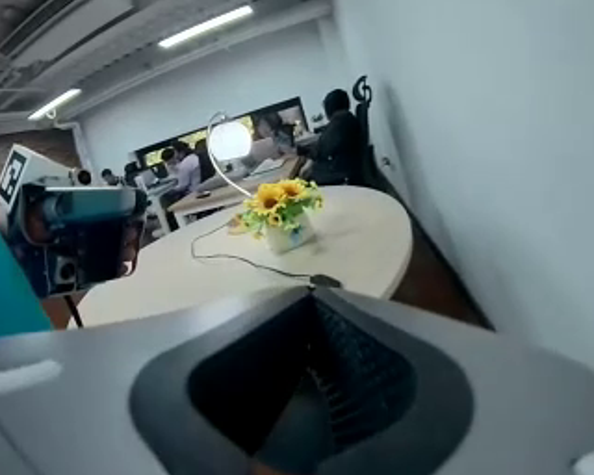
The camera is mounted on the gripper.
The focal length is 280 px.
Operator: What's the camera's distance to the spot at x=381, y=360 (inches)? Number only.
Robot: 3.2
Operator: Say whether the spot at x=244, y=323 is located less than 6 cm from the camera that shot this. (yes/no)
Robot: no
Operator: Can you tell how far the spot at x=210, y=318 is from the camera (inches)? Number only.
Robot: 3.8
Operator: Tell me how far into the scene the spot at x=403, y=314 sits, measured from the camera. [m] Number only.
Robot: 0.097
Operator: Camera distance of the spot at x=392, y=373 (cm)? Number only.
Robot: 7.8
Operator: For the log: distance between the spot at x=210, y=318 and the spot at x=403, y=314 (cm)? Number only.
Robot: 6.4
